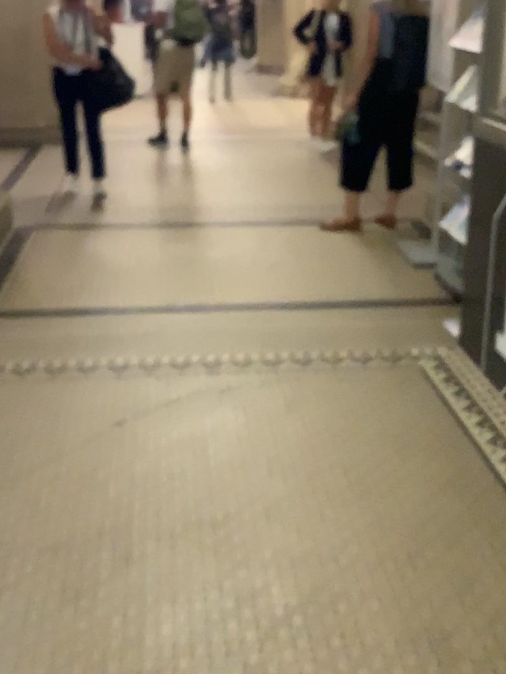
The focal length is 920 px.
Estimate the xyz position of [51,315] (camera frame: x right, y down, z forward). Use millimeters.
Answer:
(-941, -106, 4336)

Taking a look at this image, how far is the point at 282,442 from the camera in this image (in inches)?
125

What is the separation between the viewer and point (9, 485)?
2.88m

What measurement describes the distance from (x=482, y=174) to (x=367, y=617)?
6.66 ft

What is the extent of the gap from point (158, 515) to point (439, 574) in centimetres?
81

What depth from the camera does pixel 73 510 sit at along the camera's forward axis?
2.75 meters

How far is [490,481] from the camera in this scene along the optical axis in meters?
2.92

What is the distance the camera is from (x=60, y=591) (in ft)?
7.85

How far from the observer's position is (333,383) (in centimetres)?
366

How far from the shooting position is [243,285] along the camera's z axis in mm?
4763

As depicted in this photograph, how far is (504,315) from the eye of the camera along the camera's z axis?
3.51 meters

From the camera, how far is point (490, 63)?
4.36 m

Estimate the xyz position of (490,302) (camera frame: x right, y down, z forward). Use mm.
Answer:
(962, -142, 3730)

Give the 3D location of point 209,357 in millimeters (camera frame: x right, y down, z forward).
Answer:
(-180, 83, 3872)
